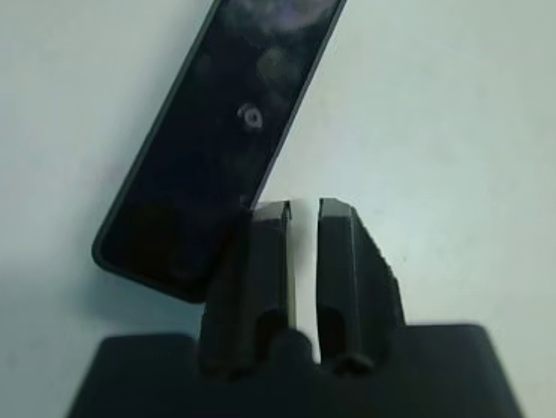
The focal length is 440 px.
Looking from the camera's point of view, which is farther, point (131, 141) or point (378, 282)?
point (131, 141)

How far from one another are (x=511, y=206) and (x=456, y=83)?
0.145ft

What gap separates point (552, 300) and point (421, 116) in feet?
0.255

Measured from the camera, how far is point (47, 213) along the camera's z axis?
106 millimetres

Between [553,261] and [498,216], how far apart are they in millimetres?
28

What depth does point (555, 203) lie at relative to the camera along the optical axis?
5.83 inches

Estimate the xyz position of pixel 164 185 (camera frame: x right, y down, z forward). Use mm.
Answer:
(-26, -5, 105)

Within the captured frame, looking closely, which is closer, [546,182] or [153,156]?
[153,156]

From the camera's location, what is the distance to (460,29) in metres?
0.142

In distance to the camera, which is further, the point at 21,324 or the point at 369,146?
the point at 369,146

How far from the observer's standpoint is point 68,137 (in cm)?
10.9

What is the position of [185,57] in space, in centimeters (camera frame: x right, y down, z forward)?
(-2.4, -3.9, 11.7)

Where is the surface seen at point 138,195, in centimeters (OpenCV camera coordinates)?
(-3.2, -0.3, 10.4)

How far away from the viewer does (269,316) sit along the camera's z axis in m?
0.076

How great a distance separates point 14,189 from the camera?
105 mm

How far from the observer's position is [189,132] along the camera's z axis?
107 mm

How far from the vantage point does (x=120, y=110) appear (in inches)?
4.42

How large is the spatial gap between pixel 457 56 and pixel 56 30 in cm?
11.4

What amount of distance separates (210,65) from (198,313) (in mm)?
61

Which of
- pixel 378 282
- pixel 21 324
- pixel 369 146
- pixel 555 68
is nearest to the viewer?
pixel 378 282

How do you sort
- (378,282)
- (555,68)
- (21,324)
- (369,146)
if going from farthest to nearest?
1. (555,68)
2. (369,146)
3. (21,324)
4. (378,282)

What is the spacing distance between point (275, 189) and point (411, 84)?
2.16 inches

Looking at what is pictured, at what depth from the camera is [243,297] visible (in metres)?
0.080
